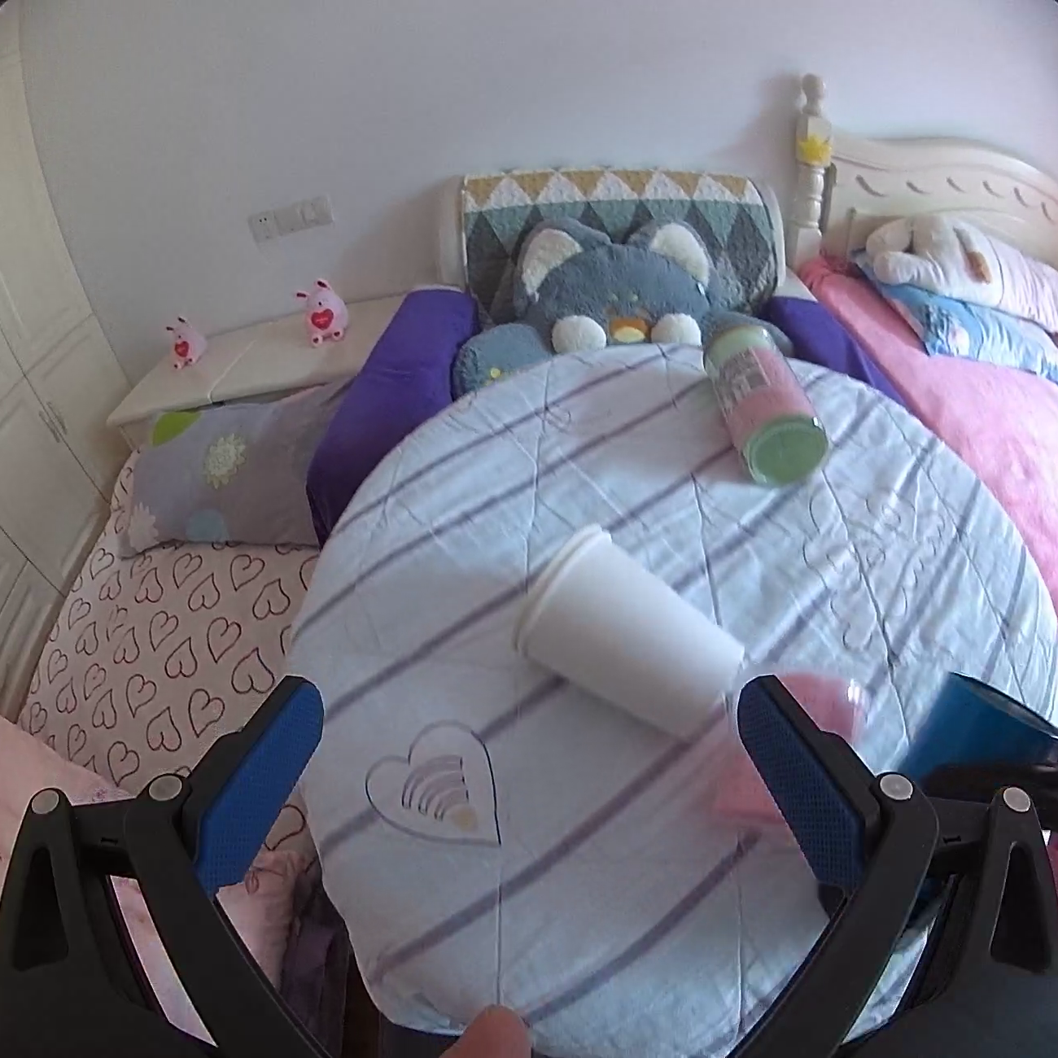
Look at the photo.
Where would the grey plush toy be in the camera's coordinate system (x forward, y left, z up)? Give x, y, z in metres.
(0.848, -0.116, 0.454)
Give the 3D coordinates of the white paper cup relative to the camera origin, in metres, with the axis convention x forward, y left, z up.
(0.213, -0.033, -0.037)
